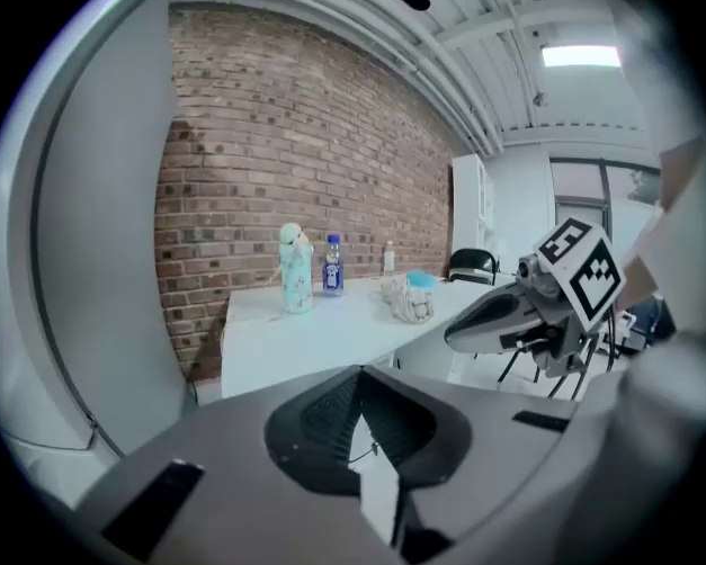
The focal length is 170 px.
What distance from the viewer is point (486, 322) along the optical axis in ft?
0.48

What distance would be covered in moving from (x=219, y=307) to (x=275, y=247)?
344 mm

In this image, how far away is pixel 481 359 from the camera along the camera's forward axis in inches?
49.07

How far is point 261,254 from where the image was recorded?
658 millimetres

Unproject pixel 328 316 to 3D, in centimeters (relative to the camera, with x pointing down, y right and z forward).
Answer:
(8.4, -6.0, 40.7)

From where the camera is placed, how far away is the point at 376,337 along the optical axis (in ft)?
1.04

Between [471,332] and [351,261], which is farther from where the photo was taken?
[351,261]

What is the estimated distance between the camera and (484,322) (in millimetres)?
150

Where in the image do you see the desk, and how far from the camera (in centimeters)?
(320, 329), 34.1 centimeters

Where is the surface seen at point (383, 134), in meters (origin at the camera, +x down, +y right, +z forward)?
(-0.971, 0.196, 0.903)

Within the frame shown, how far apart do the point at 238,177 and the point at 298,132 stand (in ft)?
1.18

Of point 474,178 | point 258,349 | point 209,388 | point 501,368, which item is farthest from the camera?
point 474,178

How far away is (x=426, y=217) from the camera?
4.267ft

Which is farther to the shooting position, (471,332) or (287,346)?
(287,346)

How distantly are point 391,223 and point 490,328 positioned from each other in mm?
1034

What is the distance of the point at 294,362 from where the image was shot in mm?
230

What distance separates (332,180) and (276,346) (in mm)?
806

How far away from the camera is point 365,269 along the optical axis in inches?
39.51
